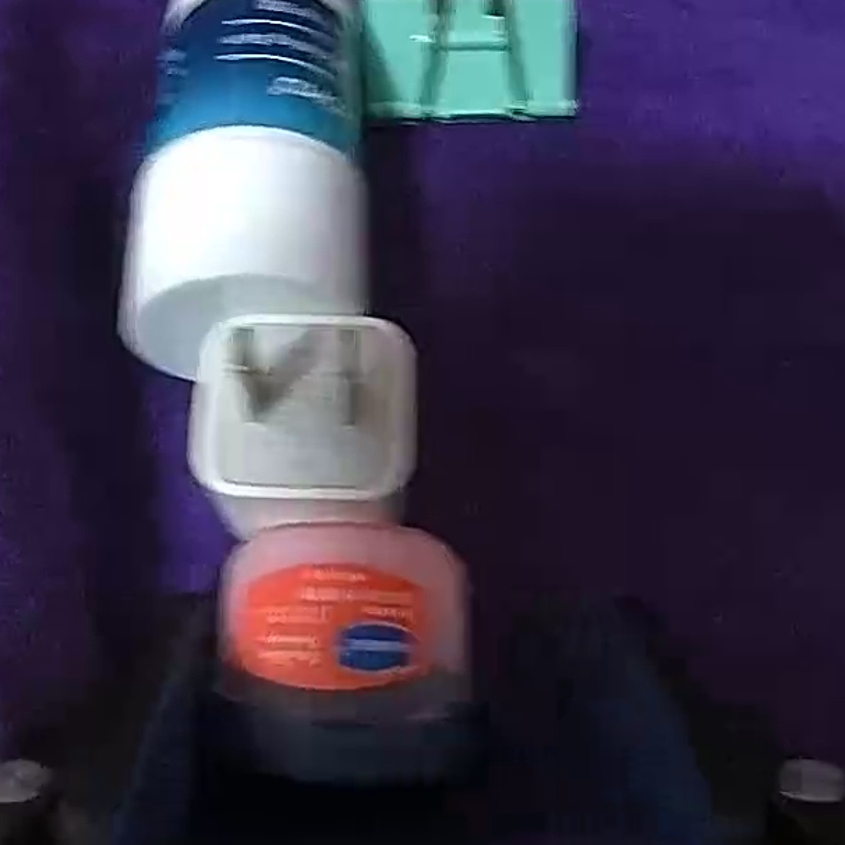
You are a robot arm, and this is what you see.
How far would I have to move to get from the orange label near <310, 622> to the purple towel near <767, 364> in a straight line? I need it in cm. No need to be exact.
Answer:
Around 10 cm, point to point.
Is the orange label near <310, 622> nearer the camera than the purple towel near <767, 364>, or is it the reverse?
Answer:
The orange label, I think.
Would you say the orange label near <310, 622> is wider than 3.9 cm?
Answer:
no
